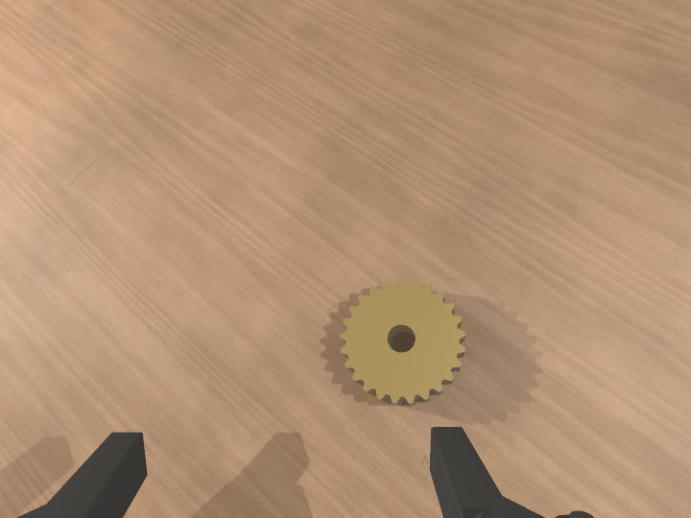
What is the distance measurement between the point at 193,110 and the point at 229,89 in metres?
0.023

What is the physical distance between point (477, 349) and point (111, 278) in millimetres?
174

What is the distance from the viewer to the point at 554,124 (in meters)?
0.226

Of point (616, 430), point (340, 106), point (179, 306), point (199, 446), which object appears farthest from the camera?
point (340, 106)

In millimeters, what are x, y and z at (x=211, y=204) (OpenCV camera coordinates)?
(-66, -27, 246)

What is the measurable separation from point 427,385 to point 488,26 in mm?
181

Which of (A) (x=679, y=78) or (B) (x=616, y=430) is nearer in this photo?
(B) (x=616, y=430)

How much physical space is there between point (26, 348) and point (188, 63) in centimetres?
17.0

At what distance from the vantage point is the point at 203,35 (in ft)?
0.932

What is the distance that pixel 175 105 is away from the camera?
27.1 cm

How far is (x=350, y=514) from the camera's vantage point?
7.44 inches

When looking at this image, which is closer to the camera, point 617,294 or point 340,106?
point 617,294

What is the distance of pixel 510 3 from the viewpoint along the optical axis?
252 millimetres

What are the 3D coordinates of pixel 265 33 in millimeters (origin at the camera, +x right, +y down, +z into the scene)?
(-44, -125, 276)

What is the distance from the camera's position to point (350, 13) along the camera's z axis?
26.9 centimetres

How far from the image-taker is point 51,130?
28.2cm

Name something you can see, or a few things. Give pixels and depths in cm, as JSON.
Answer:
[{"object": "gear", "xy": [393, 319], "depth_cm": 19.6}]

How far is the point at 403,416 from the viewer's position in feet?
0.646
